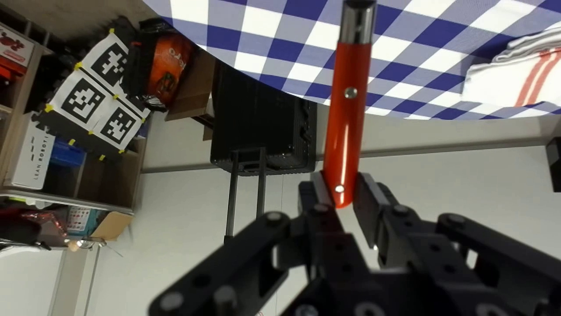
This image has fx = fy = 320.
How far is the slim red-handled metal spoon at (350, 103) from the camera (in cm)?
14.6
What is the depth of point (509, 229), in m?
1.077
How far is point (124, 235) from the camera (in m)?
1.873
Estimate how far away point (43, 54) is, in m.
1.426
